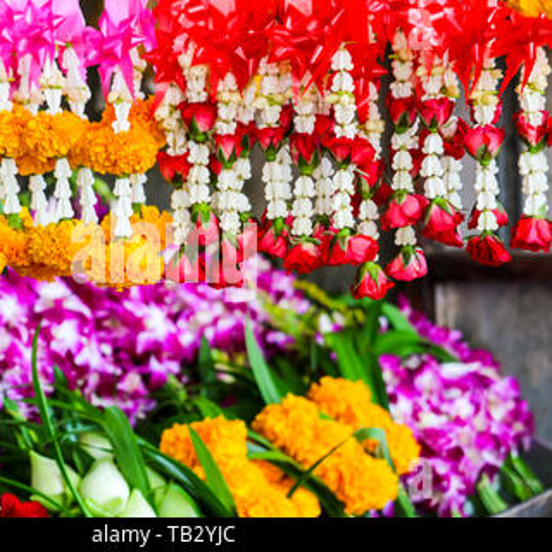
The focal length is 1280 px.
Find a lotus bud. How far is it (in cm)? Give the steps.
Pixel: (104, 490)
Opposite edges: (99, 461), (109, 516)
Size in pixels = sqrt((109 - 99)**2 + (516 - 461)**2) = 56 px
Physical size ~ 5.6 cm
Distance = focal length * physical size / size in pixels = 1280 * 5.6 / 56 = 128.0 cm
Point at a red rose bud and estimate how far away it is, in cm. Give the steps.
Pixel: (352, 250)
Opposite edges: (328, 256), (378, 247)
Size in pixels = sqrt((378 - 328)**2 + (256 - 247)**2) = 51 px
Physical size ~ 4.1 cm
Distance = focal length * physical size / size in pixels = 1280 * 4.1 / 51 = 102.9 cm
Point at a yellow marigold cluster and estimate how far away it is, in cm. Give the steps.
Pixel: (240, 470)
Opposite edges: (173, 426), (316, 516)
Size in pixels = sqrt((316 - 173)**2 + (516 - 426)**2) = 169 px
Physical size ~ 17.1 cm
Distance = focal length * physical size / size in pixels = 1280 * 17.1 / 169 = 129.5 cm
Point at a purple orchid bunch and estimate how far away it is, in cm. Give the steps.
Pixel: (456, 416)
Opposite edges: (407, 304), (468, 513)
Size in pixels = sqrt((468 - 407)**2 + (513 - 304)**2) = 218 px
Physical size ~ 27.3 cm
Distance = focal length * physical size / size in pixels = 1280 * 27.3 / 218 = 160.3 cm
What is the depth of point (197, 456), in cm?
130.1
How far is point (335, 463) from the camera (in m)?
1.336
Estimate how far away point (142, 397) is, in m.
1.509
